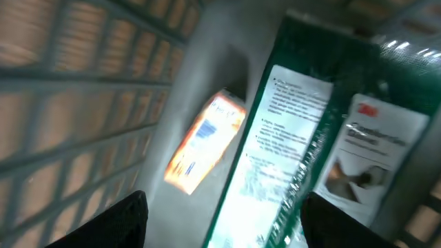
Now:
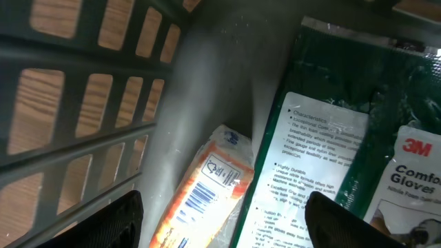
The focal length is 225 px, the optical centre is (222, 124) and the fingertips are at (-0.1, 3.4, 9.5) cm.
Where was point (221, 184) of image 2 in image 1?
[222, 118]
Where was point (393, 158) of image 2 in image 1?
[349, 117]
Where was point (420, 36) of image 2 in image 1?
[372, 24]
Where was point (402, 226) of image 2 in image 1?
[354, 170]
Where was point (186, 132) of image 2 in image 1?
[195, 93]
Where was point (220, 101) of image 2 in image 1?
[223, 70]
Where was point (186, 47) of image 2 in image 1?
[199, 27]
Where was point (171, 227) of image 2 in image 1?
[183, 153]
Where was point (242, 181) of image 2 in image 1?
[238, 118]
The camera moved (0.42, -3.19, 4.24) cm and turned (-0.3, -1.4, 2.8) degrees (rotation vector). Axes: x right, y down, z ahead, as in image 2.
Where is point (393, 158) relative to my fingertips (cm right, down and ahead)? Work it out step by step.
In image 1: (349, 117)
Lens distortion: small
With the camera's turn undone = (349, 117) rotated by (0.3, 1.4, -2.8) degrees = (356, 109)
Shift in y = 109 - 158 = -49 px
Pixels from centre = 109 - 124 = -15 px
Depth = (focal length * move down - pixels from centre * move ahead) / shift = (225 * (-3.19) - (-15) * 4.24) / (-49) = (-717.75 - (-63.6)) / (-49) = -654.15 / (-49) = 13.3 cm
Right of the camera: about 10.3 cm
Down from the camera: about 2.1 cm
Offset = (right, down, depth) - fingertips = (10.3, 2.1, 13.3) - (-0.1, 3.4, 9.5) = (10.4, -1.3, 3.8) cm
Between the fingers? no
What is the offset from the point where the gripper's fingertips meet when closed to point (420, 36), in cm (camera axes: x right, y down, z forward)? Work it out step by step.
In image 1: (372, 24)
Lens distortion: small
With the camera's turn undone = (372, 24) rotated by (0.3, 1.4, -2.8) degrees = (375, 13)
Shift in x = 375 - 420 = -45 px
Pixels from centre = 375 - 222 = 153 px
Depth = (focal length * move right - pixels from centre * move ahead) / shift = (225 * 0.42 - 153 * 4.24) / (-45) = (94.5 - 648.72) / (-45) = -554.22 / (-45) = 12.3 cm
Right of the camera: about 11.0 cm
Down from the camera: about -4.9 cm
Offset = (right, down, depth) - fingertips = (11.0, -4.9, 12.3) - (-0.1, 3.4, 9.5) = (11.1, -8.3, 2.8) cm
Between the fingers? no
